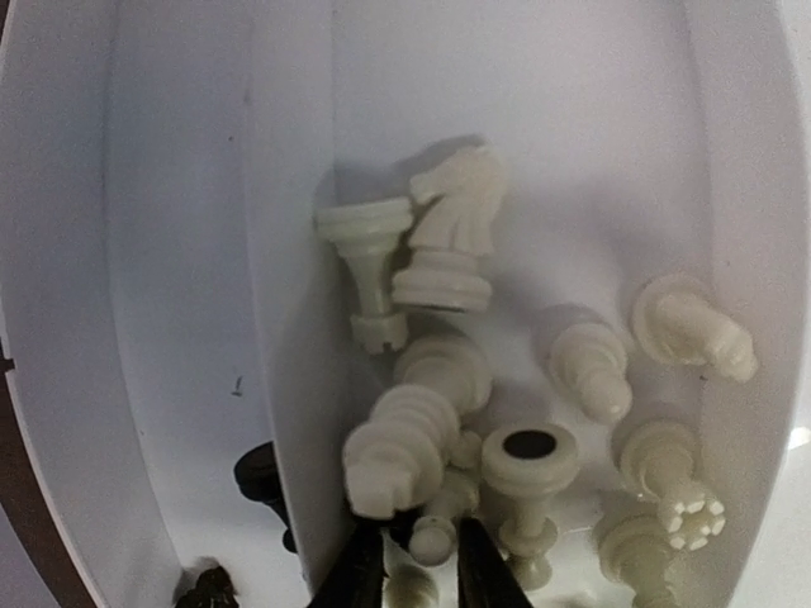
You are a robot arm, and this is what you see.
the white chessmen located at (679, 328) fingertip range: 7.3 cm
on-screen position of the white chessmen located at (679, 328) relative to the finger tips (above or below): above
